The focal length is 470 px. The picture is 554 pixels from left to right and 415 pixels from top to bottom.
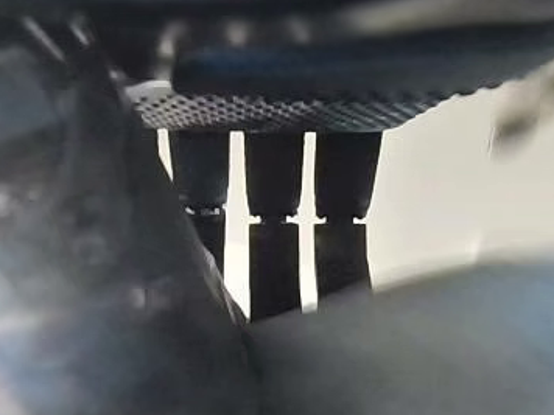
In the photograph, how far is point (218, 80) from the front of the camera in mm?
66

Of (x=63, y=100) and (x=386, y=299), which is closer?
(x=63, y=100)

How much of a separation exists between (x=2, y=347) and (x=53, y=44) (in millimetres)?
37

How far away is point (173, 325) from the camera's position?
5.8 cm

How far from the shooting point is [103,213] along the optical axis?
0.054 metres

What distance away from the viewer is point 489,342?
0.076 meters

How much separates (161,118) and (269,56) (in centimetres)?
2.5

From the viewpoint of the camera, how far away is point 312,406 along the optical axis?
2.78 inches

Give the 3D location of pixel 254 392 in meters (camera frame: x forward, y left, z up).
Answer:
(0.067, 0.003, -0.028)

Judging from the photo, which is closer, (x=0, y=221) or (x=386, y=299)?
(x=0, y=221)

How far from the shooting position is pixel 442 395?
72 mm

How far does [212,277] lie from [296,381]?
0.024 metres

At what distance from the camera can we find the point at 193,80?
0.066m

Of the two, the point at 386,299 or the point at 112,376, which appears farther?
the point at 386,299

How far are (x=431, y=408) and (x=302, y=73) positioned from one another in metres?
0.053

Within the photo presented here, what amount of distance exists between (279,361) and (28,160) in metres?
0.048

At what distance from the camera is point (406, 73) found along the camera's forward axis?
69 mm

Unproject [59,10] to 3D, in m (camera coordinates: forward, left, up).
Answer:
(0.057, 0.025, 0.023)

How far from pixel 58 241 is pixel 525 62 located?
2.78 inches

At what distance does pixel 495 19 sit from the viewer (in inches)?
2.69

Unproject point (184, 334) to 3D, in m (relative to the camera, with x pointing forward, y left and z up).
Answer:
(0.058, 0.012, -0.017)
